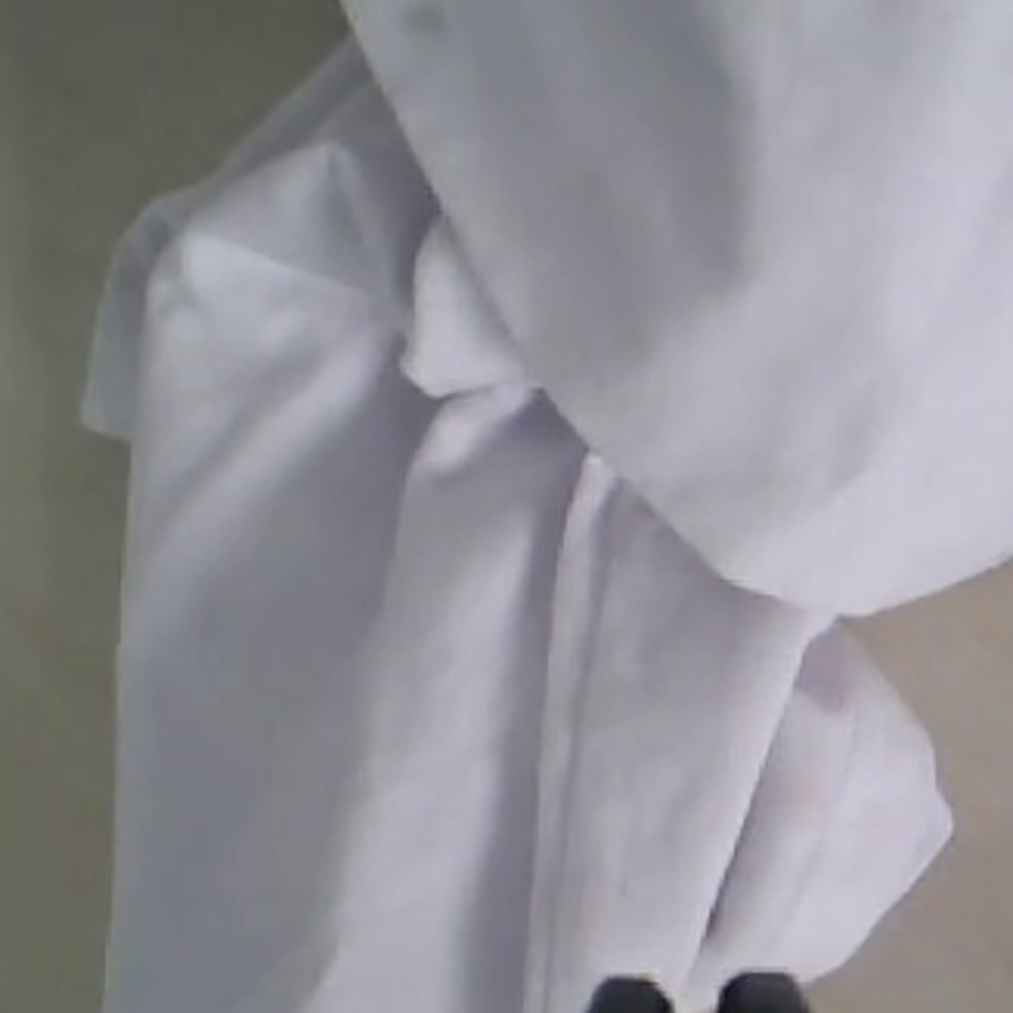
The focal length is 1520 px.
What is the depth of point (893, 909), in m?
0.26
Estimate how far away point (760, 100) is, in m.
0.17
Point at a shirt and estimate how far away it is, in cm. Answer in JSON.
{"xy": [958, 280], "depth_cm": 18.0}
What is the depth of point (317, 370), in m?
0.25
